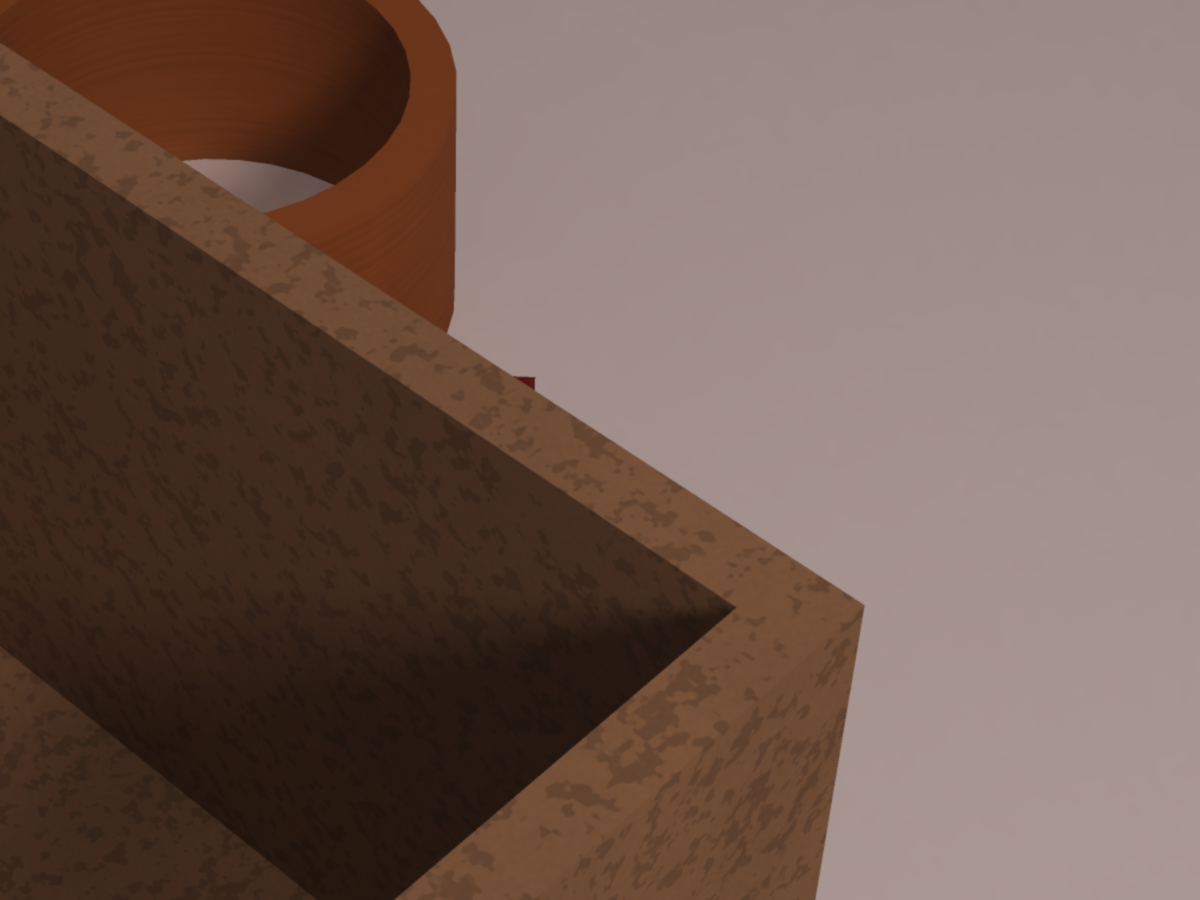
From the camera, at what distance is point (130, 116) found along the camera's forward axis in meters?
0.515

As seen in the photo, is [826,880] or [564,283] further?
[564,283]

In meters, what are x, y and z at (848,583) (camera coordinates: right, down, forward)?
(0.041, 0.022, 0.456)

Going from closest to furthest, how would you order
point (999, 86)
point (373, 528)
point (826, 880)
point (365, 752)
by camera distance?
point (373, 528)
point (365, 752)
point (826, 880)
point (999, 86)

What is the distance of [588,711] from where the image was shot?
321 mm

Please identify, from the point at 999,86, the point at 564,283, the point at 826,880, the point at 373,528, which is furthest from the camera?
the point at 999,86

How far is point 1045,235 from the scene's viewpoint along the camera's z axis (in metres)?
0.522

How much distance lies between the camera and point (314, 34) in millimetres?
500

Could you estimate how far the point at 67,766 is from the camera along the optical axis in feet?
1.370

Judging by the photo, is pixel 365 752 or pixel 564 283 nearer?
pixel 365 752

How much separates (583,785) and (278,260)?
0.281ft

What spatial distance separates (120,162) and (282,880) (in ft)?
0.395

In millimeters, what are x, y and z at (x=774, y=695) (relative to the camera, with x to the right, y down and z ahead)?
(18, 25, 283)

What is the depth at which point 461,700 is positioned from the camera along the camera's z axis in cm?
34.1

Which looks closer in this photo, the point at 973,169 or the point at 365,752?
the point at 365,752

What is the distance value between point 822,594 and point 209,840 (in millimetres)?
150

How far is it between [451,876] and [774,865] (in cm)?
5.8

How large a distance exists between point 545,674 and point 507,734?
1.7 cm

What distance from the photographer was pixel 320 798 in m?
0.383

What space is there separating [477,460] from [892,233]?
0.226 metres

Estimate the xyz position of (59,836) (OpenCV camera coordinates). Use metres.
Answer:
(-0.081, 0.058, 0.408)

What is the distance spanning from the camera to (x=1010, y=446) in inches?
18.92

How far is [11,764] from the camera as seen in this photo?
0.418 m
